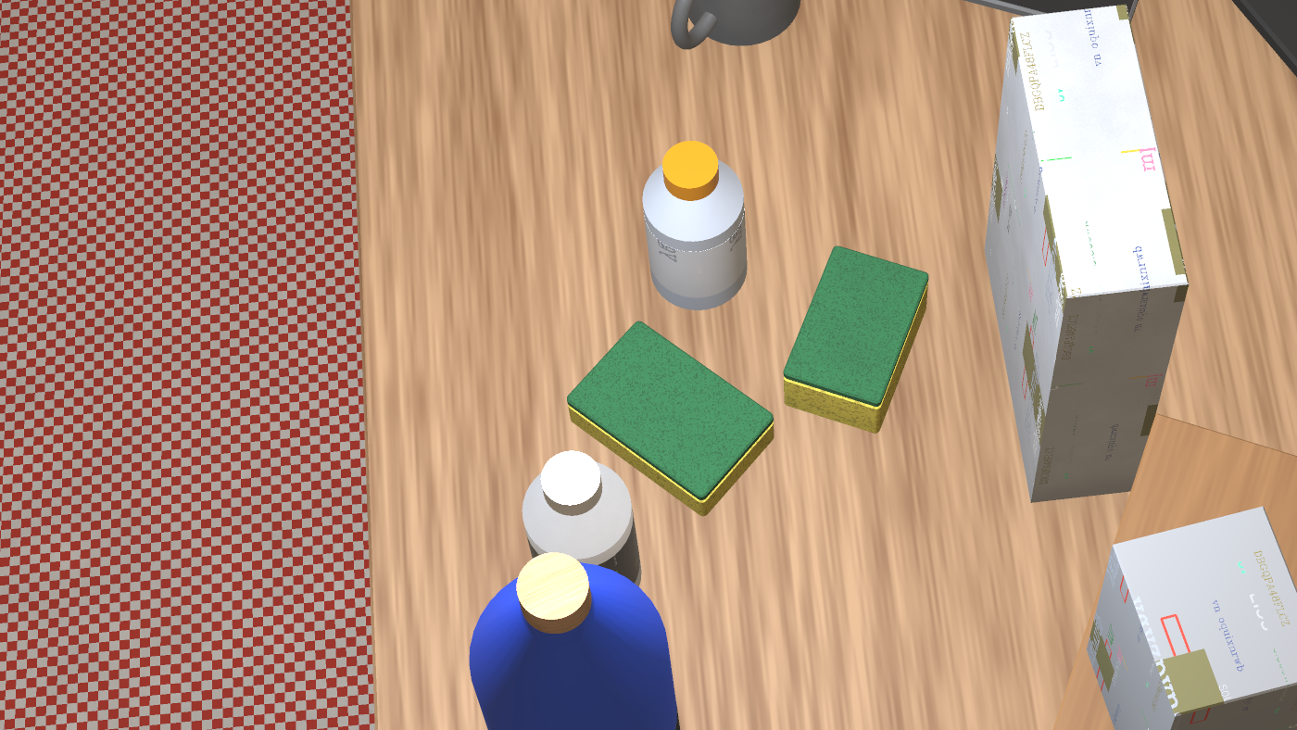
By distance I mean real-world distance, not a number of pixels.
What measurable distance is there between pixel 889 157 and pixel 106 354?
1.204 meters

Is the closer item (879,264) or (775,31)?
(879,264)

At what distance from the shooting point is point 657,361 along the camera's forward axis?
1.452 metres

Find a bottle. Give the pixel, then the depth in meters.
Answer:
[583,514], 1.325 meters

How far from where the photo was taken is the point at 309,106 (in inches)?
104.47

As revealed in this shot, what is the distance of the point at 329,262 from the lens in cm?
256.8

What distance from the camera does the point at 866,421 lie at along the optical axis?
1443mm

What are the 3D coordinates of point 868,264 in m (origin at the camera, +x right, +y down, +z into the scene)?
(0.122, -0.056, 1.459)

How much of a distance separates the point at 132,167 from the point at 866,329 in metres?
1.362

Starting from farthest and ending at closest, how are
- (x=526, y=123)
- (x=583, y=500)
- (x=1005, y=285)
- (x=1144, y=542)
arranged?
(x=526, y=123)
(x=1005, y=285)
(x=583, y=500)
(x=1144, y=542)

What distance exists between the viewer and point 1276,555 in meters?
1.070

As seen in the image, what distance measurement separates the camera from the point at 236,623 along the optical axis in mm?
2399

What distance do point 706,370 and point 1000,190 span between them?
188 mm

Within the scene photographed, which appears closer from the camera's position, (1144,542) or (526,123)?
(1144,542)

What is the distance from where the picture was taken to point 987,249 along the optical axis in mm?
1492

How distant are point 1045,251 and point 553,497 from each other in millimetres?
271

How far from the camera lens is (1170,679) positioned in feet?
3.441

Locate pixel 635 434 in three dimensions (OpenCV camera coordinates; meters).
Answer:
(-0.007, 0.038, 1.432)
